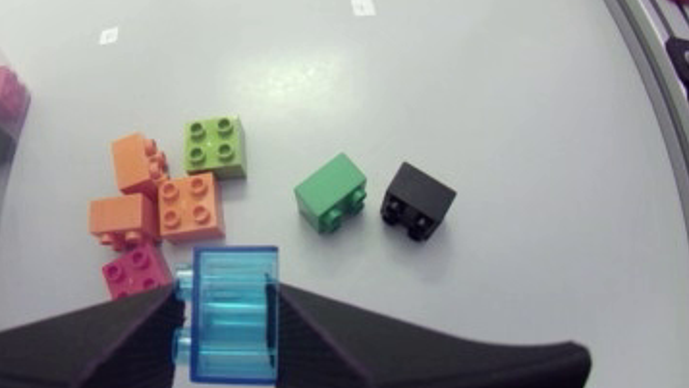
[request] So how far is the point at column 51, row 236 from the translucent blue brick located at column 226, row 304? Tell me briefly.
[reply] Best guess: 8.1 inches.
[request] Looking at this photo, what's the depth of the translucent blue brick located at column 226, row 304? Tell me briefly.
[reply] Looks like 3.7 inches.
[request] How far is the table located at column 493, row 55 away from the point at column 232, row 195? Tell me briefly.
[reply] About 7.8 inches, straight-line.
